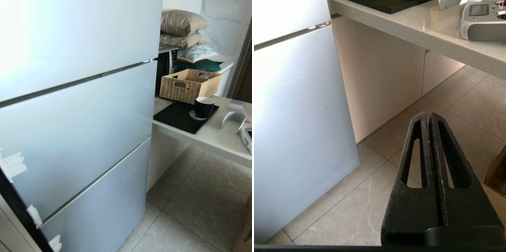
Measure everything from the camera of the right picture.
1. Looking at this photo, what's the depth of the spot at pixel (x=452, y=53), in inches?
It's 20.3 in away.
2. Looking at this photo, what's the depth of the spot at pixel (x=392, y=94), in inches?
It's 52.0 in away.
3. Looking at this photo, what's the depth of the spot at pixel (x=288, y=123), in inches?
It's 32.2 in away.
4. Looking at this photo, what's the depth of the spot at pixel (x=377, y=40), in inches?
It's 40.7 in away.
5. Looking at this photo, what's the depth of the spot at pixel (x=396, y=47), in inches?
It's 45.0 in away.
